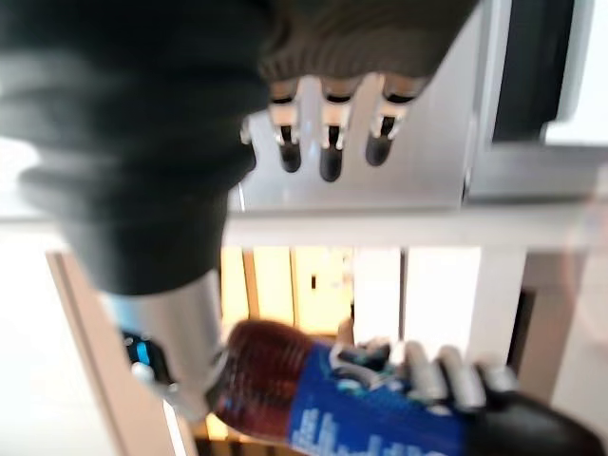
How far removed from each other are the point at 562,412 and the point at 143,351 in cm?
19.5

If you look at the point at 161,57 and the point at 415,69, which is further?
the point at 415,69

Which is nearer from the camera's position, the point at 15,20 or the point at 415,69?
the point at 15,20

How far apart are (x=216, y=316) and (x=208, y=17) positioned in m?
0.076

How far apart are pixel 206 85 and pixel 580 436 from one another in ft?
0.671

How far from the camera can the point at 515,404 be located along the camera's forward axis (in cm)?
15.0

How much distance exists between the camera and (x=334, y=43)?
63 millimetres

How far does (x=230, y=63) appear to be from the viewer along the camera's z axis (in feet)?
0.164

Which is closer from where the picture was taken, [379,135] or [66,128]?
[66,128]

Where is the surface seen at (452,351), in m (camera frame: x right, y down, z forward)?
(0.100, 0.066, 0.184)

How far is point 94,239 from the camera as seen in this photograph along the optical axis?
0.063 metres

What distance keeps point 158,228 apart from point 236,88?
0.032 metres

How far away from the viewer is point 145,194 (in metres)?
0.057

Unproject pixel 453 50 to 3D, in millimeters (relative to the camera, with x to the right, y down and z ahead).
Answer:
(153, -179, 281)

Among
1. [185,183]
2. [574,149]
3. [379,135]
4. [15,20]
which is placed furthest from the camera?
[574,149]

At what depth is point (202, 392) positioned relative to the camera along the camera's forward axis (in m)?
0.109

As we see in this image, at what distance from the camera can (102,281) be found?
2.82 inches

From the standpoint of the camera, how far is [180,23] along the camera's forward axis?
0.139 ft

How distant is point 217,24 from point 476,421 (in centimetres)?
18.4

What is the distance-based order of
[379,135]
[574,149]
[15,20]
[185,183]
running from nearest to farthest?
[15,20] < [185,183] < [379,135] < [574,149]

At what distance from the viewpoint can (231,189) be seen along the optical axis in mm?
67

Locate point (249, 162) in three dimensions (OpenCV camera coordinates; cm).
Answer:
(-0.9, -1.8, 6.7)

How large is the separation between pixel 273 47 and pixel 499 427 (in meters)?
0.180
